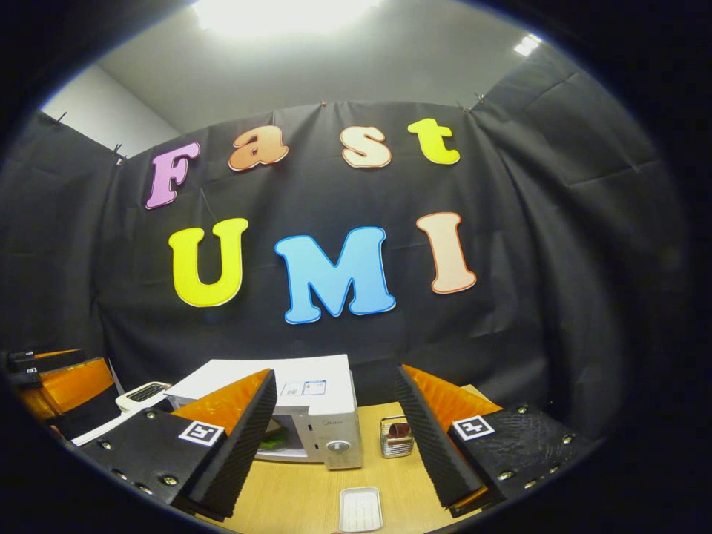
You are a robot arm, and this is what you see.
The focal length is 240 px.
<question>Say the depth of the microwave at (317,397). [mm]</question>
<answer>369 mm, roughly.</answer>
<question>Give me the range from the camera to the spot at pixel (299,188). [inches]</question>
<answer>The depth is 28.1 in.</answer>
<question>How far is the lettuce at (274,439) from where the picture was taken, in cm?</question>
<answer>Around 39.4 cm.</answer>
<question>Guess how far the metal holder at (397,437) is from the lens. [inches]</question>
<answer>Approximately 14.7 in.</answer>
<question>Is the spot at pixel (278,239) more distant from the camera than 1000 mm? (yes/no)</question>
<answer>no</answer>
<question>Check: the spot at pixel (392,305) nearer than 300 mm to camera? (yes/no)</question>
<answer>no</answer>
